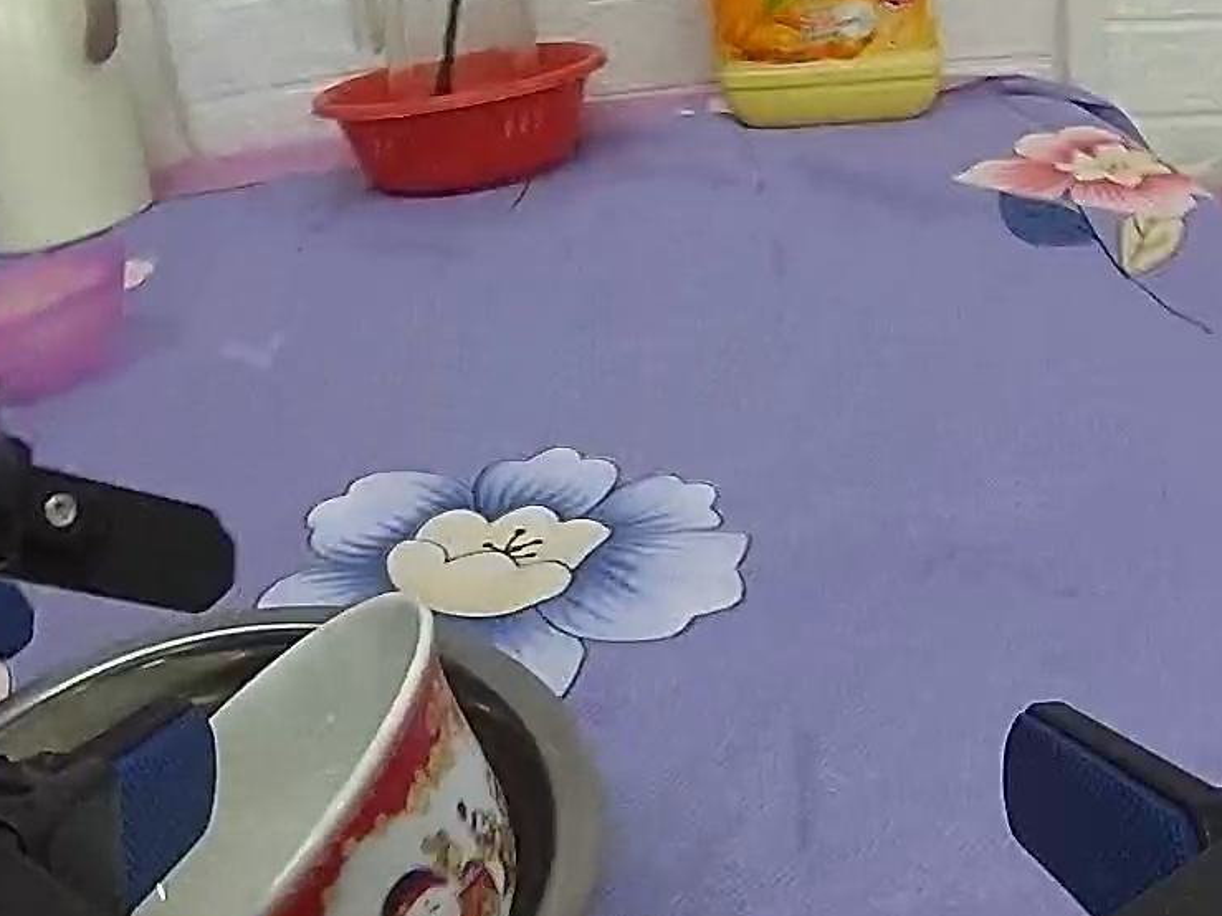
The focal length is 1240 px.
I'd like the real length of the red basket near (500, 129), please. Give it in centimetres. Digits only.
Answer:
14.2
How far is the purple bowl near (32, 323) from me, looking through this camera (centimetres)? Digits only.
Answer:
49.2
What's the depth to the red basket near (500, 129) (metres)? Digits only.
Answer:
0.699
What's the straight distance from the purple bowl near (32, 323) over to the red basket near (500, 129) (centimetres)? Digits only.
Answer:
30.5
